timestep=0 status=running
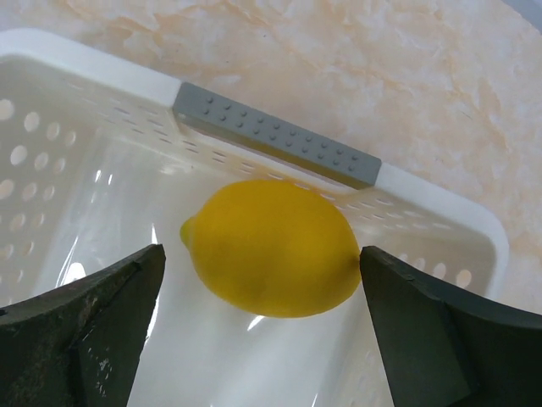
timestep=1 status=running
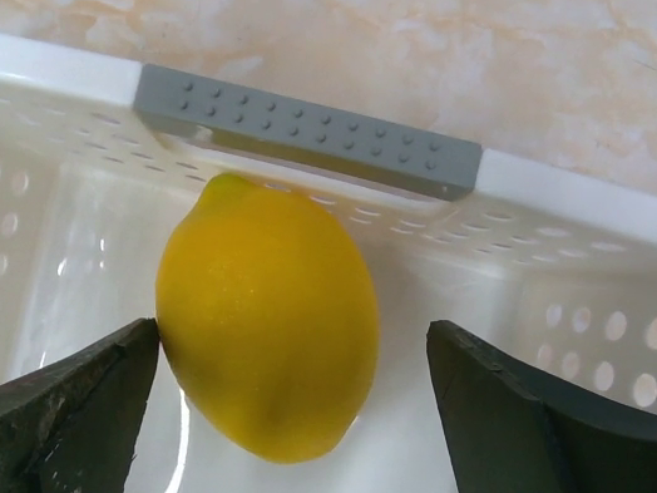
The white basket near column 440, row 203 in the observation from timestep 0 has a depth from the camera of 13 cm.
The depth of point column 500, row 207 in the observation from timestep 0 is 23 cm.
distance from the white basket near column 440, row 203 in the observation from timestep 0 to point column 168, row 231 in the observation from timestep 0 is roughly 14 cm
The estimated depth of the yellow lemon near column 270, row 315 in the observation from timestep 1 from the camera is 12 cm.
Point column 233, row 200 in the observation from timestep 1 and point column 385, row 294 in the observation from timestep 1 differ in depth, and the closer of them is point column 233, row 200 in the observation from timestep 1.
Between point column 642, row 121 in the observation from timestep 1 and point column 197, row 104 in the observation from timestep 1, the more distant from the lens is point column 642, row 121 in the observation from timestep 1.
